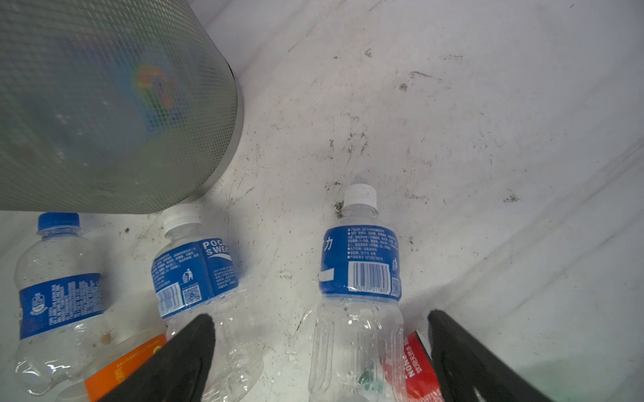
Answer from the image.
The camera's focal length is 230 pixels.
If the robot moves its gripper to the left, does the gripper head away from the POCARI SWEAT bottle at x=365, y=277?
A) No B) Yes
B
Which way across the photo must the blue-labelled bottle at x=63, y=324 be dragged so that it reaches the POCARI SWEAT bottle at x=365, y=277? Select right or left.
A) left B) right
B
